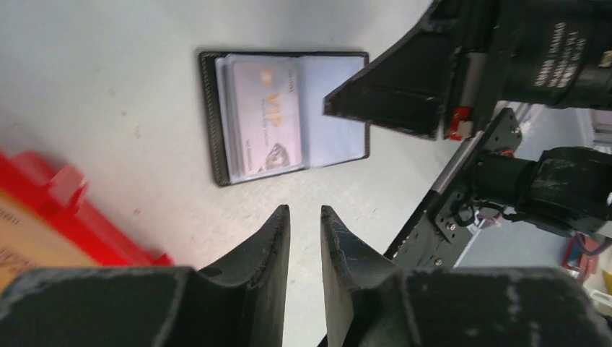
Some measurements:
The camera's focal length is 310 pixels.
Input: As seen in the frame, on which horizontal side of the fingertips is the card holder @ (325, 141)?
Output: right
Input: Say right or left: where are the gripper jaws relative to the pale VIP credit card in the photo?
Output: right
